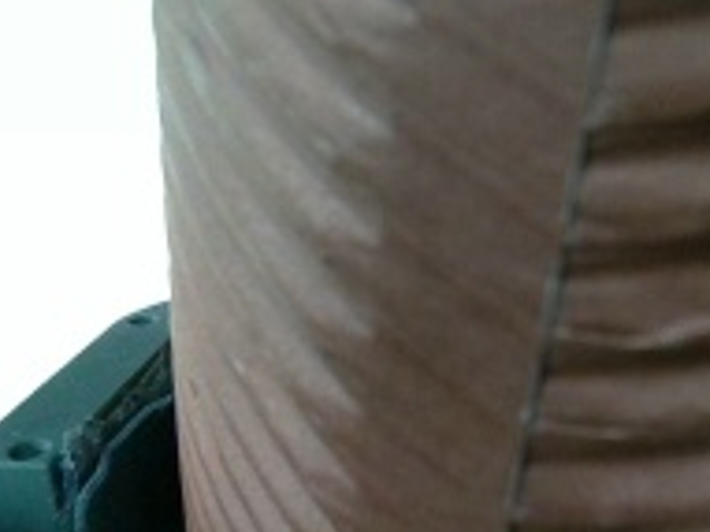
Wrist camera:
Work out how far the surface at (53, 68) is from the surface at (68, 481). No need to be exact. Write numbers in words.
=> twelve centimetres
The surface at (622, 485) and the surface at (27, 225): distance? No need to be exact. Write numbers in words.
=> fourteen centimetres
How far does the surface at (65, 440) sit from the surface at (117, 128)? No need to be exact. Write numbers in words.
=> ten centimetres
